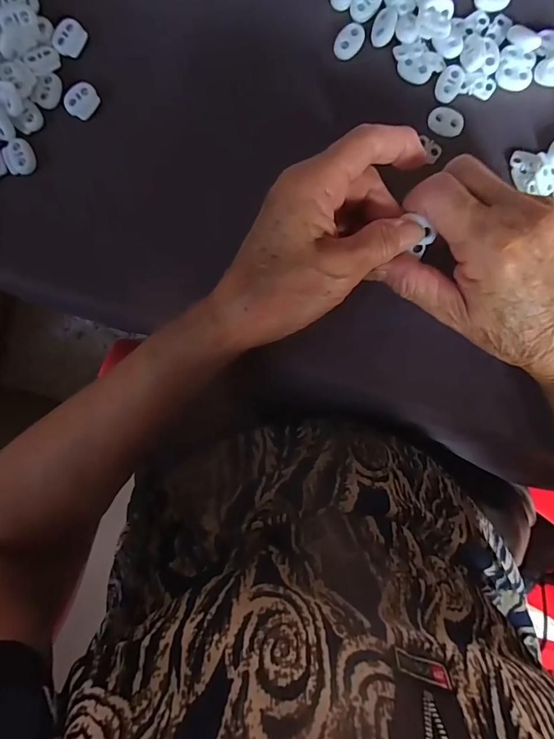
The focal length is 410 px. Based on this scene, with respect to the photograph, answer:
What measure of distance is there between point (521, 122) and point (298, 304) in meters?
0.212

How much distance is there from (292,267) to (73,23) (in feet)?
0.775

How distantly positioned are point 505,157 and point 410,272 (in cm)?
12.5

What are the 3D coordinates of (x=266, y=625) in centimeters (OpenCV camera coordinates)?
(-0.5, 11.5, 18.6)

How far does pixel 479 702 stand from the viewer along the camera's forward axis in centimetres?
18.1

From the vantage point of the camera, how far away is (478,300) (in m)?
0.213

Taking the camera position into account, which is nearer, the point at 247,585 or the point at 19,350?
the point at 247,585

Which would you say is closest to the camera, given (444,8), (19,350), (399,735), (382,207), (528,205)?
(399,735)

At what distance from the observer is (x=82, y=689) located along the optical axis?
173 mm

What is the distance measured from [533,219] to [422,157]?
2.56 inches

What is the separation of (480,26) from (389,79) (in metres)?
0.067

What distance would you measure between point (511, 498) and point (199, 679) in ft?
1.018

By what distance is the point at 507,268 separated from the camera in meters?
0.200

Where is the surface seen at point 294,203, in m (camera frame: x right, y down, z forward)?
(0.008, -0.077, 0.193)

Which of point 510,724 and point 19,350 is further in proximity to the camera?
point 19,350

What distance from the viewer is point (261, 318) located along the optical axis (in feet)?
0.662

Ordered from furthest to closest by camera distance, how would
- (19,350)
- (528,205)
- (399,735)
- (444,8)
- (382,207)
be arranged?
(19,350) → (444,8) → (382,207) → (528,205) → (399,735)

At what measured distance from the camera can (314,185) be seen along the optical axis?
19.5 centimetres

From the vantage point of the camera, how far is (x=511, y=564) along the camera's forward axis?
0.323m

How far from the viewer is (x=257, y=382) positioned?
318mm

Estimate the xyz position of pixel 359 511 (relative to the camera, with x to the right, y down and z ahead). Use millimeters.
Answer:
(53, 90, 265)

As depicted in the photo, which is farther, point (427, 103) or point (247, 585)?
point (427, 103)

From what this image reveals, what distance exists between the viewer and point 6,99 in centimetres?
26.3
